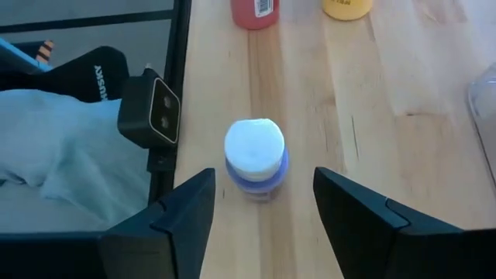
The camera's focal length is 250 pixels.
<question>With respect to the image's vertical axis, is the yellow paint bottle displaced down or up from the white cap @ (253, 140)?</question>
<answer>up</answer>
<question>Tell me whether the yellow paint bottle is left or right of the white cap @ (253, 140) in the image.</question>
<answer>right</answer>
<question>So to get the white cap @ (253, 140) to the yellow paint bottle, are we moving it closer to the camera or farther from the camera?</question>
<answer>farther</answer>
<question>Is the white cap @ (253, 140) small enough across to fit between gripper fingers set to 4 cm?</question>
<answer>yes</answer>
